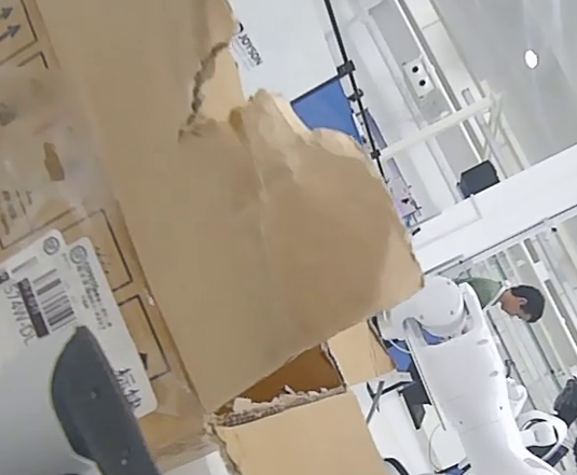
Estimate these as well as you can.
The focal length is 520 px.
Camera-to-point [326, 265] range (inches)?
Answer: 5.6 inches
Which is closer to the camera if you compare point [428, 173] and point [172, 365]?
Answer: Point [172, 365]
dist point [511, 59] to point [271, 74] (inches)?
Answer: 177.1 inches
